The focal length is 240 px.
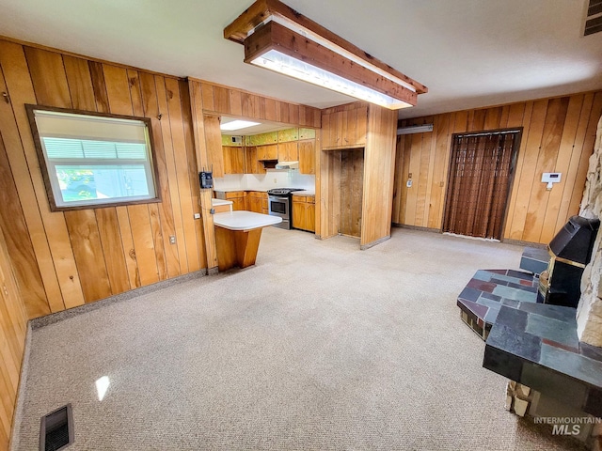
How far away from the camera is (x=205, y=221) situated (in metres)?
3.23

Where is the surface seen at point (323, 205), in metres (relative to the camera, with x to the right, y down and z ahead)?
(0.46, -0.42, 4.94)

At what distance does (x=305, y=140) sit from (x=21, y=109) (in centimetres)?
434

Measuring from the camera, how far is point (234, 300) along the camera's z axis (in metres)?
2.73

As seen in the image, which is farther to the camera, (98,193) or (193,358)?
(98,193)

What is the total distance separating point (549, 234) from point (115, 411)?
6.23m

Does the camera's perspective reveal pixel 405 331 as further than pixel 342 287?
No

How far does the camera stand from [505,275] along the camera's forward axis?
8.79 feet

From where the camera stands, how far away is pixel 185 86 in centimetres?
288

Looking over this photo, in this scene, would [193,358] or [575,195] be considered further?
[575,195]

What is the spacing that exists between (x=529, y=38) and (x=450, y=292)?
252 centimetres

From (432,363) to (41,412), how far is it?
266cm

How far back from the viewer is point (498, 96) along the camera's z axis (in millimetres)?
3670

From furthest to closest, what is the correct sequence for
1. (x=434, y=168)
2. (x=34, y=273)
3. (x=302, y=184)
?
(x=302, y=184) → (x=434, y=168) → (x=34, y=273)

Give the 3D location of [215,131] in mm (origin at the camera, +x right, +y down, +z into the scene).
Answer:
(-1236, -1372, 3418)

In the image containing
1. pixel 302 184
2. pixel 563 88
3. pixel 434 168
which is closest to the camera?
pixel 563 88

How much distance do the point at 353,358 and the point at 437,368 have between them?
618 mm

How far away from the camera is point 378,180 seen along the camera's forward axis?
4.39 metres

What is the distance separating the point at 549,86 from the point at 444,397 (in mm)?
4289

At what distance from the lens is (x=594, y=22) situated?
1.75 m

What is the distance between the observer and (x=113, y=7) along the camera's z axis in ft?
5.14

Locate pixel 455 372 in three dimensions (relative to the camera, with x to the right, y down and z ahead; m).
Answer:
(1.13, 1.08, 1.72)

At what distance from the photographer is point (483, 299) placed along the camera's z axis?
2256 millimetres
